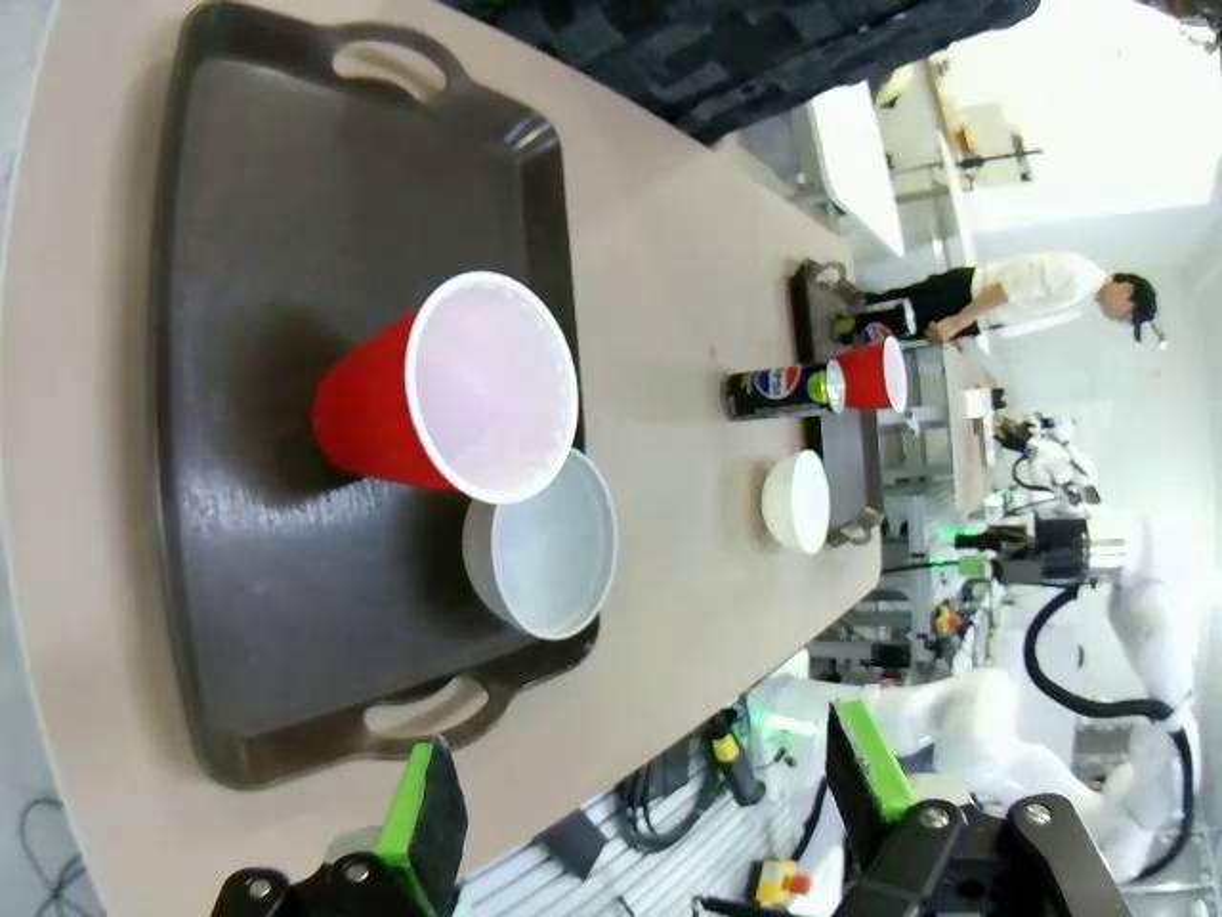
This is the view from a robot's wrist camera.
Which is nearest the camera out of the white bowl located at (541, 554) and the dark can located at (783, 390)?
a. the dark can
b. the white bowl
b.
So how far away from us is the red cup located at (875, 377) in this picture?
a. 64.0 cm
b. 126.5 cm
a.
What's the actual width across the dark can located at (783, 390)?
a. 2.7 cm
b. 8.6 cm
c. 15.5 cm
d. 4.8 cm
d.
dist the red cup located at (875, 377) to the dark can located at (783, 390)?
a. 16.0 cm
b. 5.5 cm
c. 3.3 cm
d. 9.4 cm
d.
